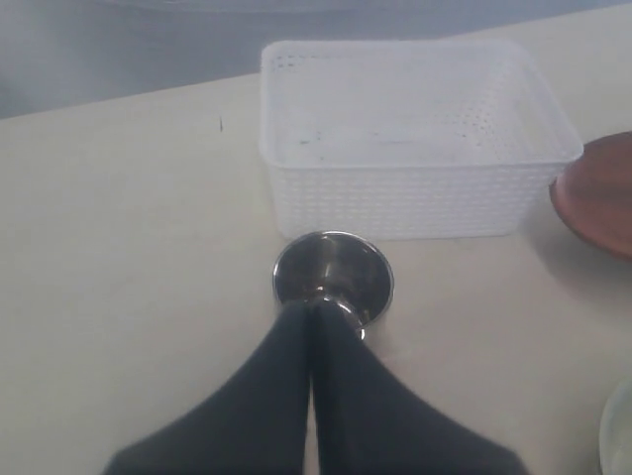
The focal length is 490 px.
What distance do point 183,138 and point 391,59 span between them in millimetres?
214

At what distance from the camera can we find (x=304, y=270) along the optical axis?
11.76 inches

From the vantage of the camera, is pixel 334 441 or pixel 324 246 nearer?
pixel 334 441

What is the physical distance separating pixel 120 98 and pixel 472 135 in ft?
1.218

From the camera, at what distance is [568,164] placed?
328mm

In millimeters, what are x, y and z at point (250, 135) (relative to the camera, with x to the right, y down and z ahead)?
(-66, -103, 486)

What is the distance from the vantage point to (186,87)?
0.539 m

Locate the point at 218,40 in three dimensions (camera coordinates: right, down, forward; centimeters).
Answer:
(-10.9, -22.0, 53.7)

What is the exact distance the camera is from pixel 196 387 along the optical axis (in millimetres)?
318

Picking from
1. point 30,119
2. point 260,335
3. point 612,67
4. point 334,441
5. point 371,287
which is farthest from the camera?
point 612,67

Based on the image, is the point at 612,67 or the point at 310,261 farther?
the point at 612,67

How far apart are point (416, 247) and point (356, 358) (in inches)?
12.62

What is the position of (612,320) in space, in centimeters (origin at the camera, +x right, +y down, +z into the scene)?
(21.4, 6.0, 36.0)

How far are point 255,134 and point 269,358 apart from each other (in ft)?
1.390

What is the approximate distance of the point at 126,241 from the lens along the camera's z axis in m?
0.393

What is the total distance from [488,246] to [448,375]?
12.1cm

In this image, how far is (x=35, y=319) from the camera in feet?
1.137

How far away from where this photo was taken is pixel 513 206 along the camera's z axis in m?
0.364

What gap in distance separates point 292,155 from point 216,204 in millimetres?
94

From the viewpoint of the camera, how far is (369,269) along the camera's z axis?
291mm

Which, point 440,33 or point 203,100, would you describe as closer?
point 203,100

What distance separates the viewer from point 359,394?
74mm

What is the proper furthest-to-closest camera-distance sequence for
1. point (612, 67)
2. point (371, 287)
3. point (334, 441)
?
point (612, 67), point (371, 287), point (334, 441)
